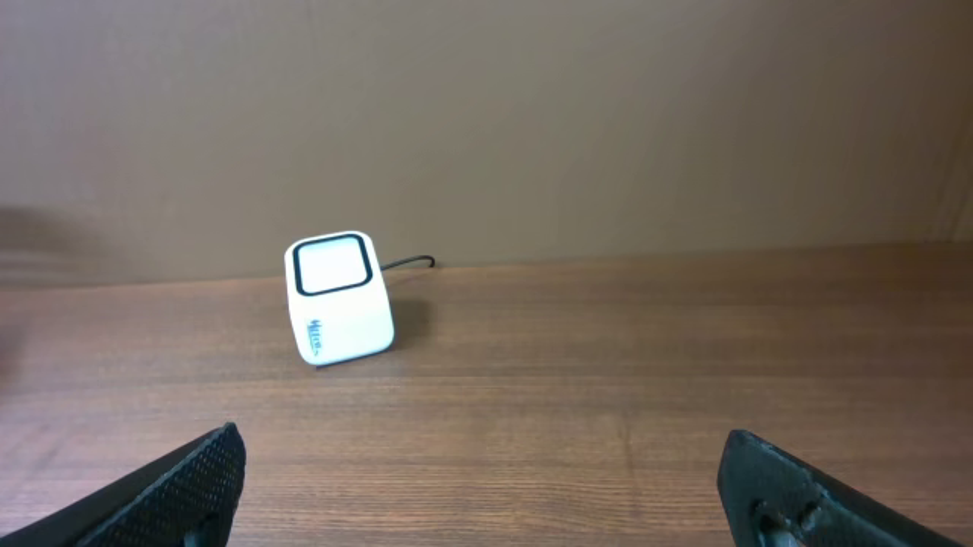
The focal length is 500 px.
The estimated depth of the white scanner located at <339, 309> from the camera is 44.8 centimeters.
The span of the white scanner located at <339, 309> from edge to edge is 8.7 centimeters.
